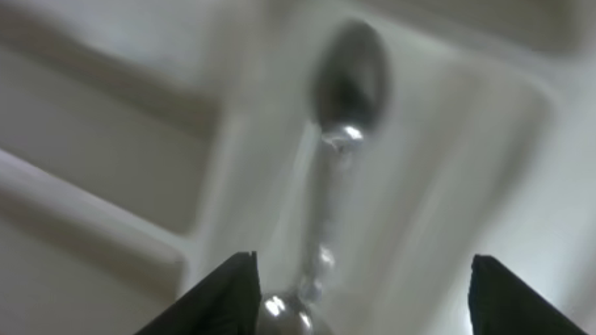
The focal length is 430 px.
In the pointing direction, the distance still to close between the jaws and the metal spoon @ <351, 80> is 8.4 centimeters.
